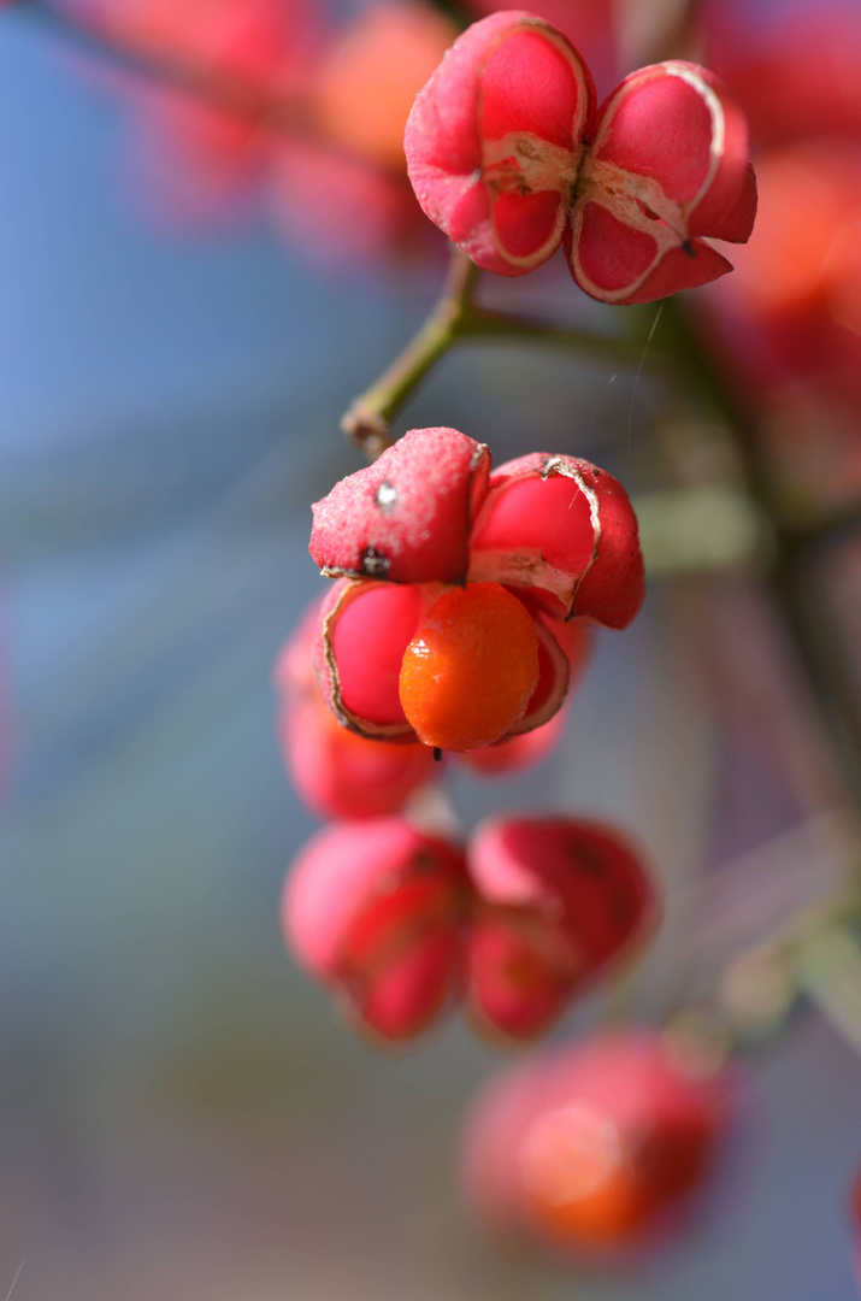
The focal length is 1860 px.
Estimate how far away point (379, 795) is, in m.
0.09
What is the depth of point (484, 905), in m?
0.09
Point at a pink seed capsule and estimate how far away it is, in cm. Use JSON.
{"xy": [579, 164], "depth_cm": 6.5}
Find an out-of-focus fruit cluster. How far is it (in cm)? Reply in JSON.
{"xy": [464, 919], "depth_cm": 9.1}
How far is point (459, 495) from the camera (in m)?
0.06
